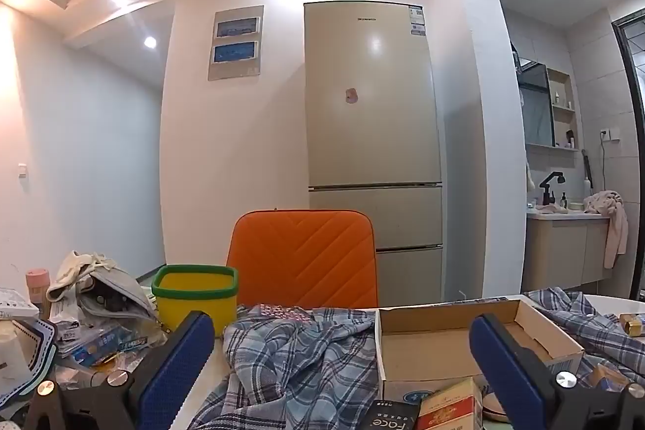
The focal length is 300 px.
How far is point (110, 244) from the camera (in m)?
2.409
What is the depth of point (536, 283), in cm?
133.0
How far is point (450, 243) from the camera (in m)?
1.643
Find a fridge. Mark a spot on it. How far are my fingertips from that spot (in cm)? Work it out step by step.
Where the fingertips would meet: at (339, 304), depth ~ 13.1 cm
Fridge: at (369, 86), depth ~ 108.2 cm
Forward = object depth - fingertip depth = 108.2 - 13.1 = 95.1 cm
Right of the fingertips ~ 11.7 cm
Down from the fingertips ~ -57.1 cm
Distance = sqrt(forward**2 + right**2 + down**2) = sqrt(95.1**2 + 11.7**2 + (-57.1)**2) = 111.5 cm
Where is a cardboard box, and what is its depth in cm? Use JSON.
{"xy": [424, 353], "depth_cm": 36.4}
